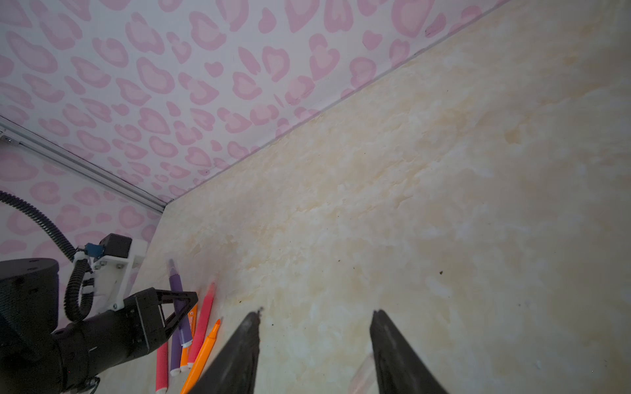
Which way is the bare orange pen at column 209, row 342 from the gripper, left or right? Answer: Left.
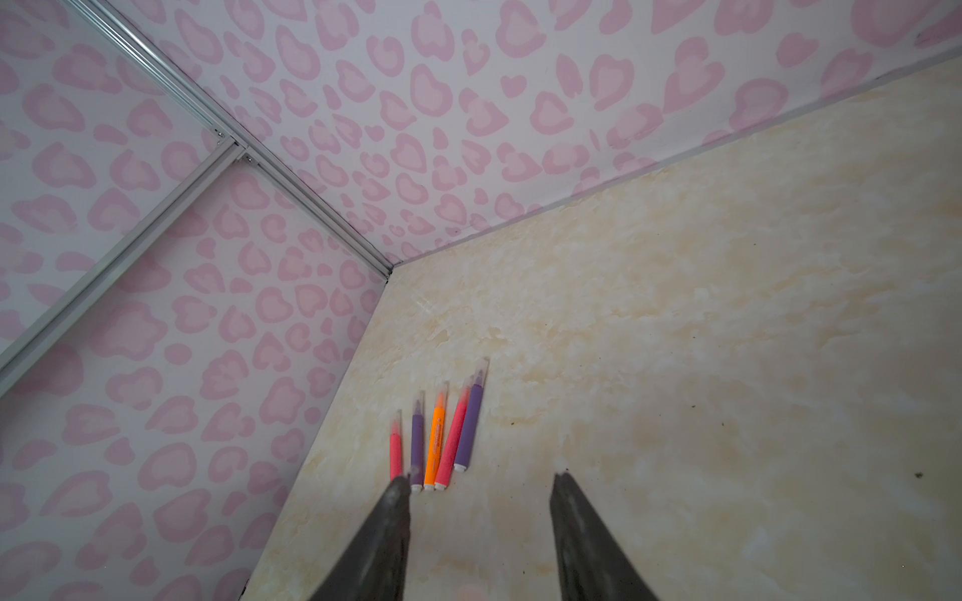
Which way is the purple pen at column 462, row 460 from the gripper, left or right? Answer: Left.
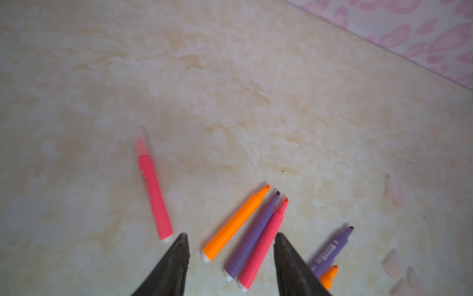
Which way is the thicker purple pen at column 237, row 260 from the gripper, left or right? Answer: Right.
